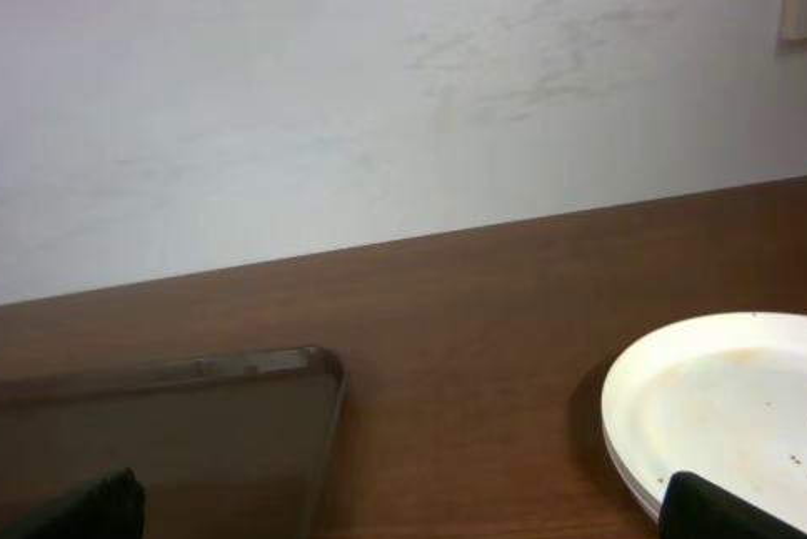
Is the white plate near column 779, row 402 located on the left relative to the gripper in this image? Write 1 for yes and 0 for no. 0
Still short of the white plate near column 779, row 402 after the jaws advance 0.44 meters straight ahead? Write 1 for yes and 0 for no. 0
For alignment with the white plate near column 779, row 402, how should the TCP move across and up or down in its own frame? right: 0.214 meters; down: 0.108 meters
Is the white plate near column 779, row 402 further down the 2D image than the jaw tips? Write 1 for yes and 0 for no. 0
